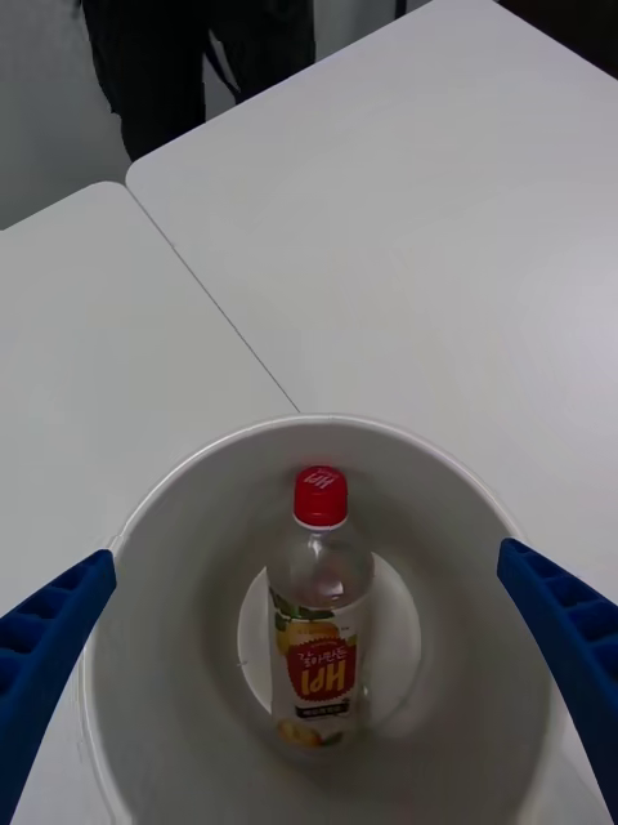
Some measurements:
Of the bottle and the red cap at [316, 496], the more compact one in real life is the red cap.
the location of the red cap at [316, 496] relative to the bottle at [318, 583], in camera left/right, up/down, forward/back: 0.1 inches to the left, 2.1 inches up and 0.5 inches back
